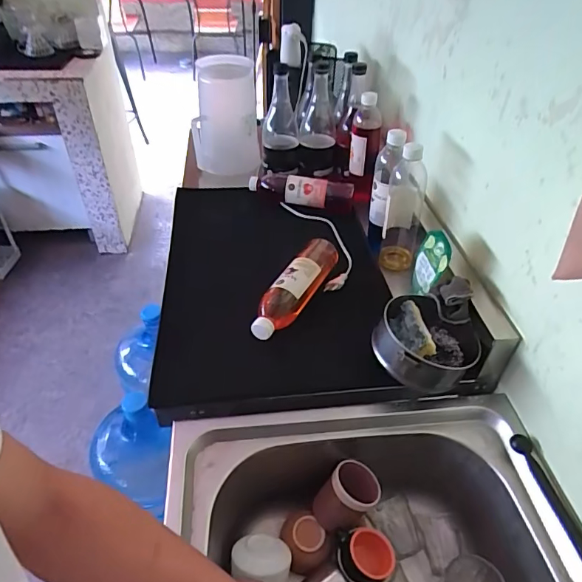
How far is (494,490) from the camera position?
617 millimetres

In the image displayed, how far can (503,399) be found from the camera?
2.197 feet

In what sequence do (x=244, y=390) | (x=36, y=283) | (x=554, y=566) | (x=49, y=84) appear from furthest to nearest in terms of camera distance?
1. (x=36, y=283)
2. (x=49, y=84)
3. (x=244, y=390)
4. (x=554, y=566)

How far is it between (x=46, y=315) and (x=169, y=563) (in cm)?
171.9

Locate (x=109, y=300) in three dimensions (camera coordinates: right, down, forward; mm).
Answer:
(-734, 40, 1832)

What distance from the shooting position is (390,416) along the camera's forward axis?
641 millimetres

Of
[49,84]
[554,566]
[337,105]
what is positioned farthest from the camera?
[49,84]

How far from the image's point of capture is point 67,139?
5.639 feet

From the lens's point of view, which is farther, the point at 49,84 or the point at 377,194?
the point at 49,84

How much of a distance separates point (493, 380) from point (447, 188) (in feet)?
1.081

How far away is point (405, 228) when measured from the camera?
85.5 cm

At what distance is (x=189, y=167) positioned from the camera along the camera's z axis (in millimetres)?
1134

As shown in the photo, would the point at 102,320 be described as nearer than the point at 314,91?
No

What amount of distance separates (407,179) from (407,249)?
150 mm

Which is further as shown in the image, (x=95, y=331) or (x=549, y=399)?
(x=95, y=331)

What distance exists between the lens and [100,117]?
6.433ft

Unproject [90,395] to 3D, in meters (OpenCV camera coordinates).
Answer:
(-0.666, 0.347, 1.504)

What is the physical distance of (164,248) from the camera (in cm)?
213.6

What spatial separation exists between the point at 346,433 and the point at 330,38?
3.833ft

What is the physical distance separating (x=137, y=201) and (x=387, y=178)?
6.207ft

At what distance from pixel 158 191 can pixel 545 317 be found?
2.417 meters

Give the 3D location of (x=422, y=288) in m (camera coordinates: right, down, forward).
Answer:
(0.210, -0.004, 0.727)

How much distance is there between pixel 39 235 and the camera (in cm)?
202.5
